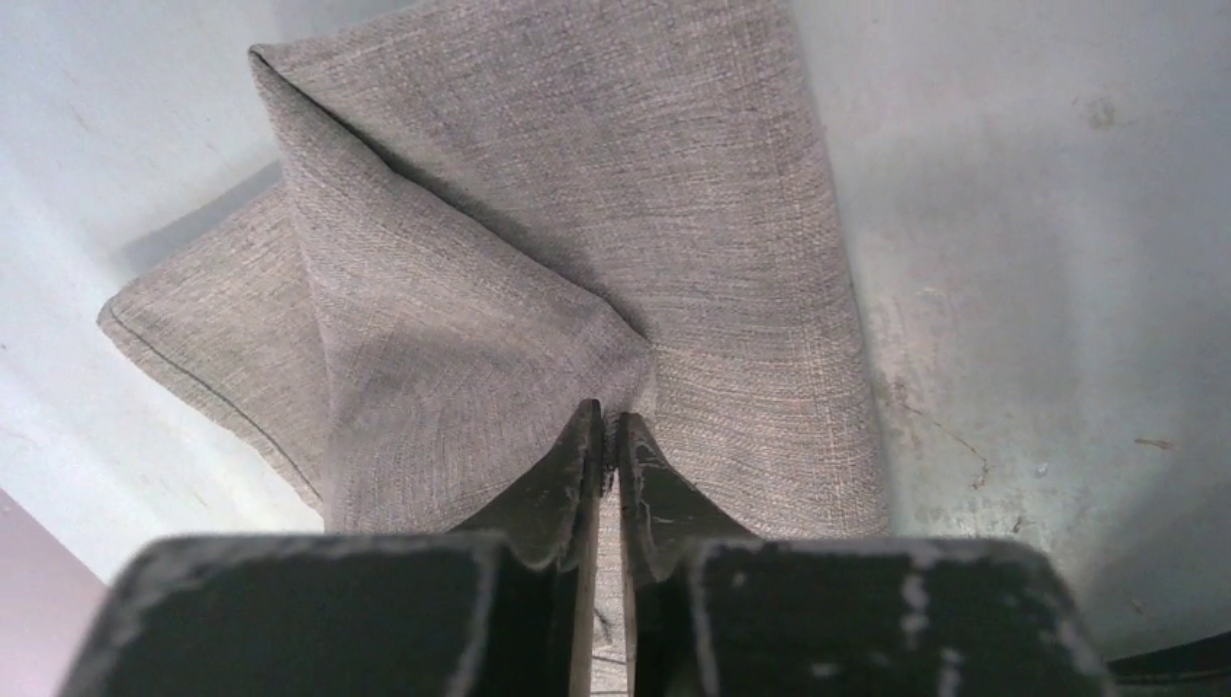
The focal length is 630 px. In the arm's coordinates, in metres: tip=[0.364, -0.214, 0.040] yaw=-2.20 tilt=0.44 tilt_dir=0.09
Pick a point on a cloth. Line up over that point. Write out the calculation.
Cloth: at (540, 238)
Spot straight below the gripper: (629, 392)
Offset right in the picture ≈ -0.025 m
Offset up in the picture ≈ 0.036 m
Picture right, in the arm's axes = (cos(yaw), sin(yaw)) = (cos(-2.20), sin(-2.20)) = (-0.589, -0.808)
Picture up, in the arm's axes = (-sin(yaw), cos(yaw)) = (0.808, -0.589)
Move = offset right · picture right + offset up · picture up = -0.025 · (-0.589, -0.808) + 0.036 · (0.808, -0.589) = (0.044, -0.001) m
New position = tip + move = (0.364, -0.214) + (0.044, -0.001) = (0.408, -0.215) m
Length of the move = √(0.044² + (-0.001)²) = 0.044 m
Lined up already (within 0.02 m)? 0.044 ≥ 0.02, so no
